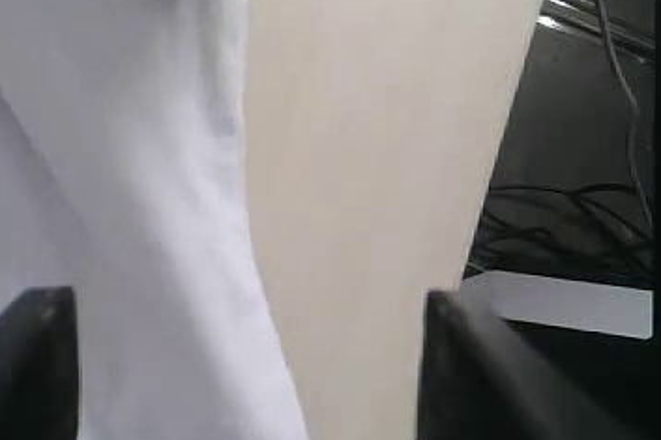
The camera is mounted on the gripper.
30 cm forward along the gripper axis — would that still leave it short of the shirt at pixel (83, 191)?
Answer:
no
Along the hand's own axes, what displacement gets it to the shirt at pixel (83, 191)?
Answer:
5.2 cm to the left / 5.2 cm down / 15.7 cm forward
